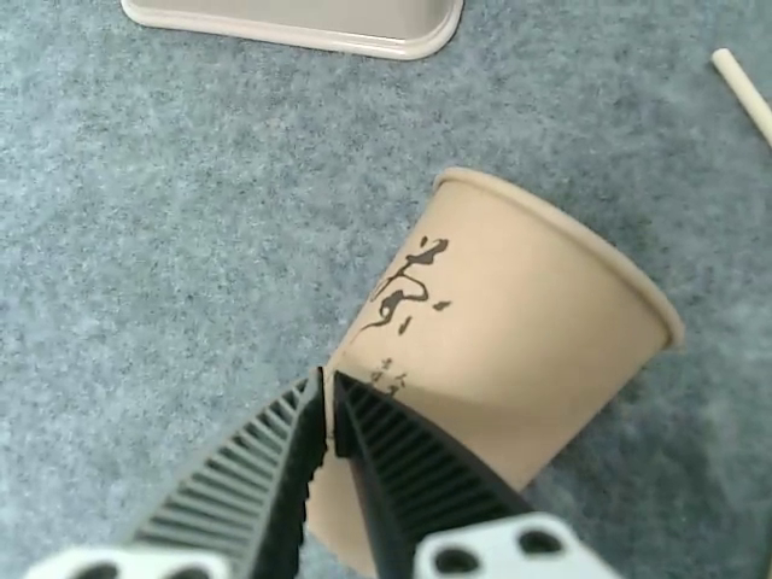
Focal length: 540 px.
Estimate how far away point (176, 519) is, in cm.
8.3
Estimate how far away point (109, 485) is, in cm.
18.7
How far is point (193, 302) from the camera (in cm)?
20.0
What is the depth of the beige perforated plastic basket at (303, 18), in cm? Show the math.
Physical size ~ 11.8 cm
Edge pixels: (175, 30), (455, 30)
Size in pixels = 455 - 175 = 280 px
Depth = focal length * physical size / size in pixels = 540 * 11.8 / 280 = 22.8 cm
